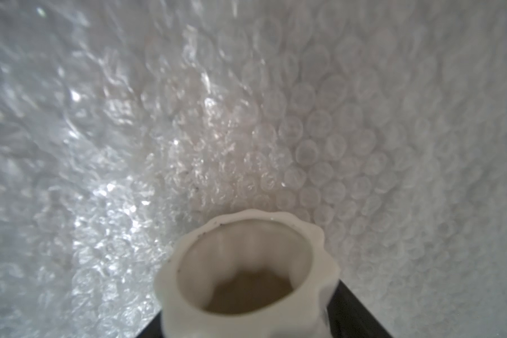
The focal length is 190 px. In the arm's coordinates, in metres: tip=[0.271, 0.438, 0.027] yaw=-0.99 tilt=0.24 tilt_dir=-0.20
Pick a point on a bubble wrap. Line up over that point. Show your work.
Bubble wrap: pixel (357, 115)
Spot straight below the gripper: (262, 277)
Offset right in the image: about 0.040 m
Offset up in the image: about 0.075 m
Image right, in the arm's axes = (cos(yaw), sin(yaw)) = (cos(-0.99), sin(-0.99)) = (0.549, -0.836)
Image up, in the arm's axes = (-sin(yaw), cos(yaw)) = (0.836, 0.549)
Move = offset right * image right + offset up * image up = 0.040 * (0.549, -0.836) + 0.075 * (0.836, 0.549) = (0.085, 0.008) m
Goal = tip + move = (0.271, 0.438) + (0.085, 0.008) = (0.356, 0.446) m
Distance to move = sqrt(0.085^2 + 0.008^2) = 0.085 m
Lined up to begin with (within 0.02 m)? 0.085 >= 0.02, so no
